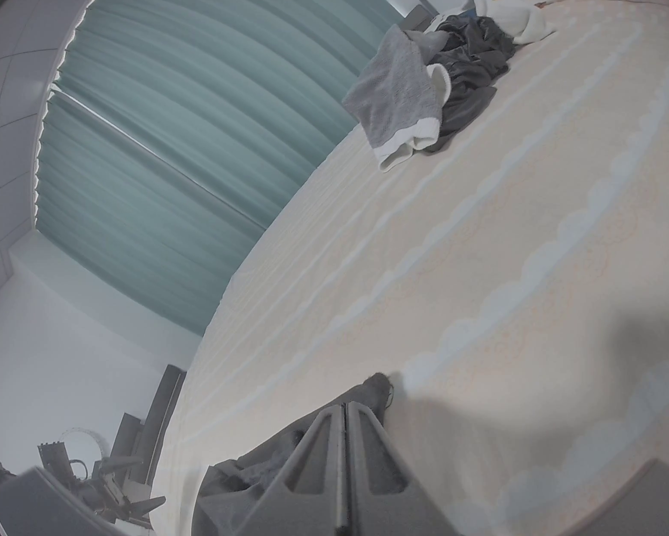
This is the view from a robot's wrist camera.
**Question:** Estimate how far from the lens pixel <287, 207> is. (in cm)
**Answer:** 107.0

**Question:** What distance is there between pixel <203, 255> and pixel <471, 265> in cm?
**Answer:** 203.3

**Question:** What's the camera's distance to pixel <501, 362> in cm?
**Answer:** 7.7

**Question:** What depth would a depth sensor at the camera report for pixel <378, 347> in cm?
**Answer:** 14.0

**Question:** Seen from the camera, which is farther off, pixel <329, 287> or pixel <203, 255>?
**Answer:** pixel <203, 255>

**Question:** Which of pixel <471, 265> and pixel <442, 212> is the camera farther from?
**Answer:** pixel <442, 212>

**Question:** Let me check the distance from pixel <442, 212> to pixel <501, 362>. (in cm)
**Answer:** 12.4

